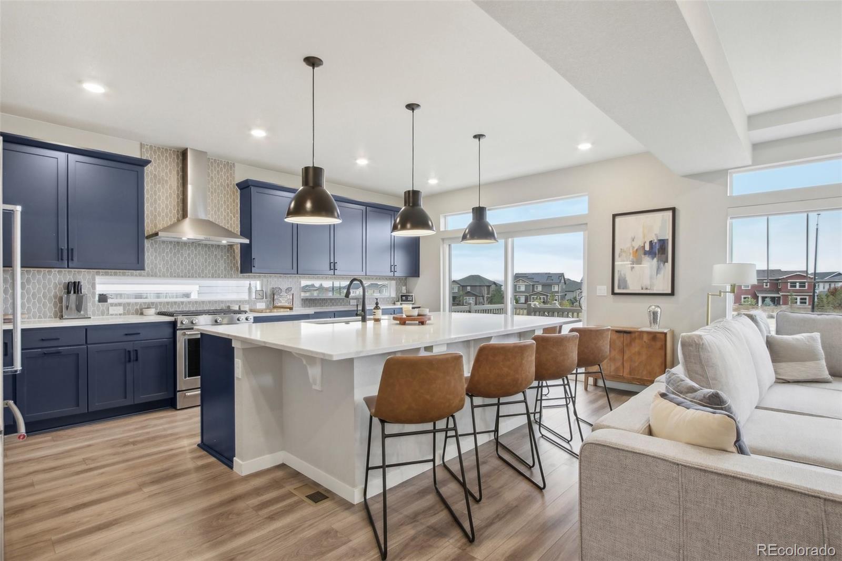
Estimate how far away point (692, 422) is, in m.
1.381
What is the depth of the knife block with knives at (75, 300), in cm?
402.0
